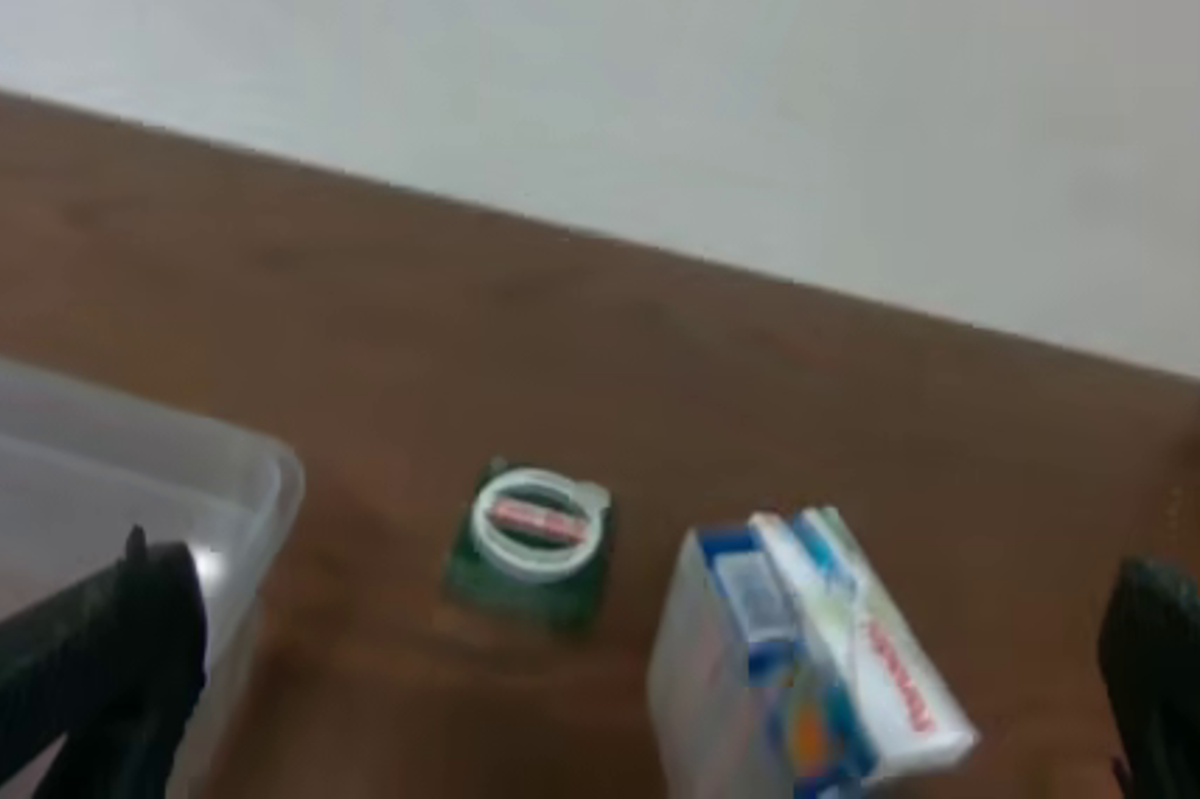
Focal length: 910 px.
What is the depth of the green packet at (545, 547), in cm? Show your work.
Actual span ~ 6.4 cm
Edge pixels: (462, 522), (607, 566)
Span in pixels = sqrt((607 - 462)**2 + (566 - 522)**2) = 152 px
Distance from the camera = focal length * actual span / span in pixels = 910 * 6.4 / 152 = 38.3 cm
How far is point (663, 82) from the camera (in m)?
0.560
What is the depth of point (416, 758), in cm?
32.3
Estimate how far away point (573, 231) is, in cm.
61.8
